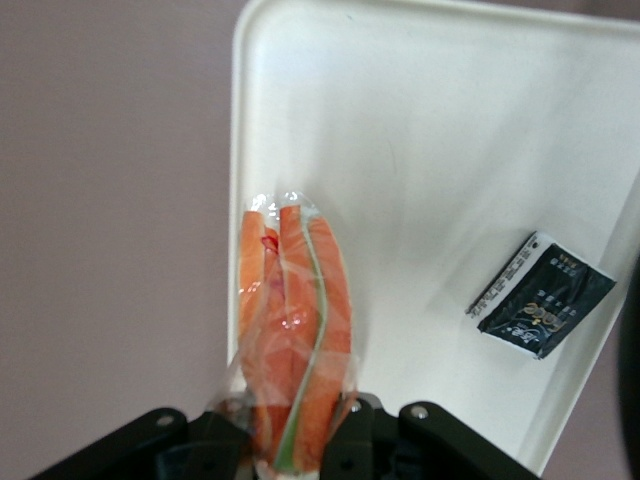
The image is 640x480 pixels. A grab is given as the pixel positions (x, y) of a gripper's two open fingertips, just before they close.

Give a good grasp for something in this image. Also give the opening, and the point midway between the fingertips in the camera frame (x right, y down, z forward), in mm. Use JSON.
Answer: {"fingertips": [[471, 328], [571, 235]], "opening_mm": 88, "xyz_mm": [130, 29, 256]}

